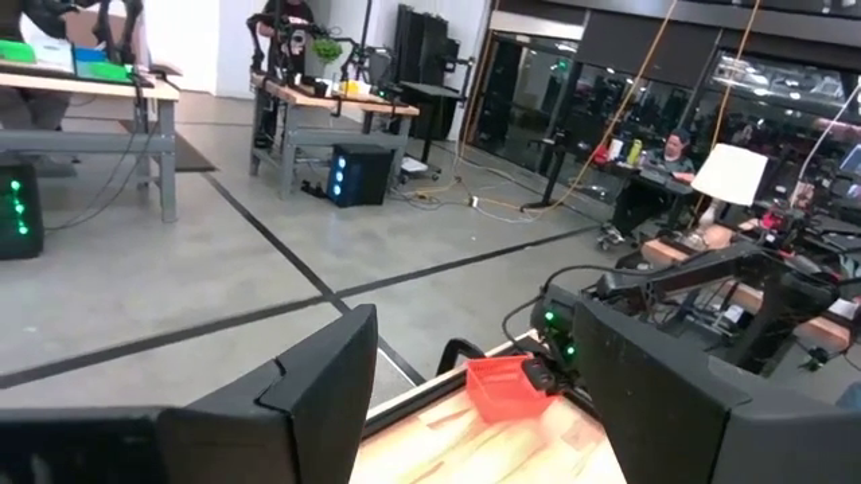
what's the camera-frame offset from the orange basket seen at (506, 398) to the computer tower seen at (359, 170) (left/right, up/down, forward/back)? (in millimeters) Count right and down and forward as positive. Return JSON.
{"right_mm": -788, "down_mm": -950, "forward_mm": 3008}

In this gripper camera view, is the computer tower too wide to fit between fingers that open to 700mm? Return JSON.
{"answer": false}

